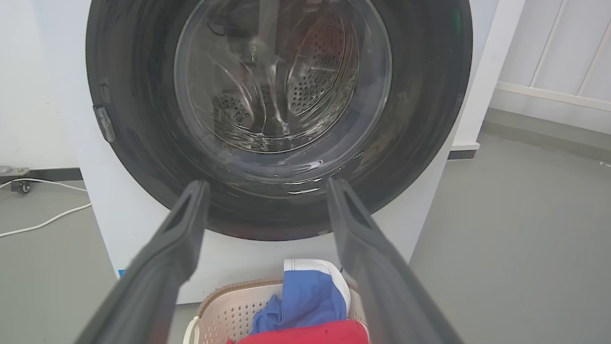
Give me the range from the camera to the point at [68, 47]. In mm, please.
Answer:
It's 332mm away.
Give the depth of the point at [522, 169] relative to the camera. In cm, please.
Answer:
129.9cm or so.
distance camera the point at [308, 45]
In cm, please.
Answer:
The point at [308, 45] sits about 43.5cm away.
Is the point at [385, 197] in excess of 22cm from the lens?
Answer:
Yes.
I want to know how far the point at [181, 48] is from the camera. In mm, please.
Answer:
Close to 372mm.
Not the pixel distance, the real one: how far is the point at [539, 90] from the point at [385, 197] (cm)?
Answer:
Looks like 180.9cm.
